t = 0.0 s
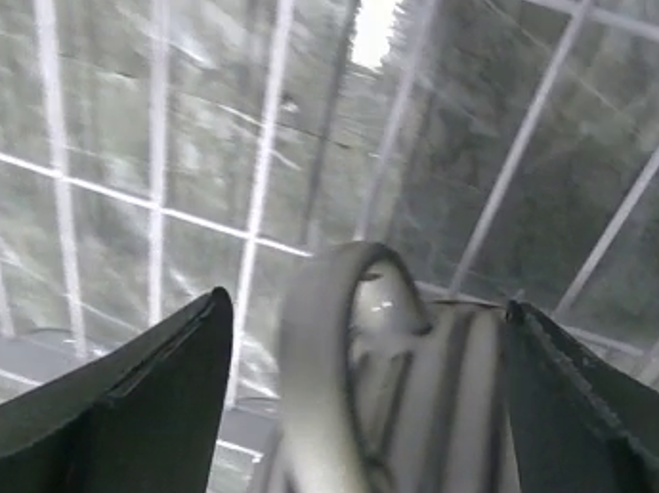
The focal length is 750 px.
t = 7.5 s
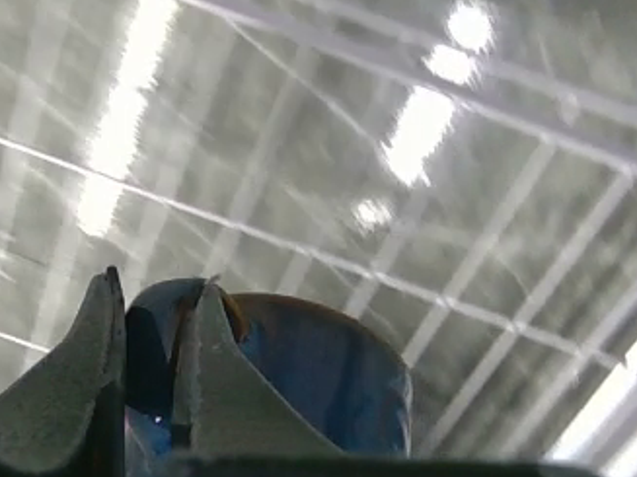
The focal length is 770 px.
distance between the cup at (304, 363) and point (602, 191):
18.8 centimeters
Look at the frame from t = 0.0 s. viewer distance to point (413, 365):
15.8 centimeters
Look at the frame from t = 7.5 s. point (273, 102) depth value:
29.1 centimeters
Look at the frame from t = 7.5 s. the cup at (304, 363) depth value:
16.2 centimeters
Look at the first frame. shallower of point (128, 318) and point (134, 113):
Point (134, 113)
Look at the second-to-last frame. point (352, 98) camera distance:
21.1 centimeters
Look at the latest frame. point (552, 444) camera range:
37.1 centimeters
